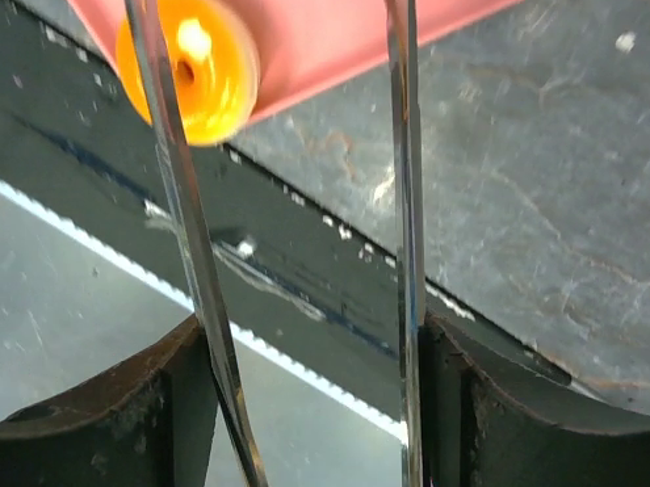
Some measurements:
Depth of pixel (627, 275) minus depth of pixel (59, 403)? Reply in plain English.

Compared with pixel (59, 403), pixel (627, 275) is farther from the lens by 19.2 centimeters.

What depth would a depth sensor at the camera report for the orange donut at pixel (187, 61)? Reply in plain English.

The orange donut at pixel (187, 61) appears at a camera distance of 22.6 centimeters.

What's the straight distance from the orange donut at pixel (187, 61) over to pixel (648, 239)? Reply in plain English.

The distance separating the orange donut at pixel (187, 61) and pixel (648, 239) is roughly 23.9 centimeters.

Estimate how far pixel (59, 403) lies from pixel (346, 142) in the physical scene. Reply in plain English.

The 3D distance between pixel (346, 142) and pixel (59, 403) comes to 20.9 centimeters.

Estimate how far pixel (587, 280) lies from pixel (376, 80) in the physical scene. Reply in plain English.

The estimated distance from pixel (587, 280) to pixel (376, 80) is 15.7 centimeters.

